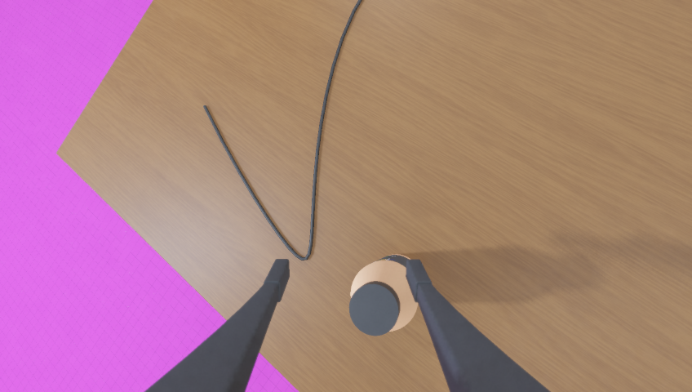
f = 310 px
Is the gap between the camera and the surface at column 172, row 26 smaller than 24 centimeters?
no
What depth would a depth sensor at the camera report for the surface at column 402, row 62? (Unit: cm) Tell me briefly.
Estimated at 35.6 centimeters.
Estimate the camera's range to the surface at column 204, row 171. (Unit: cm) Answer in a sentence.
That's 40.5 centimeters.
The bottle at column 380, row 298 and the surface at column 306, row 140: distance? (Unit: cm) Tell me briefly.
~23.6 centimeters
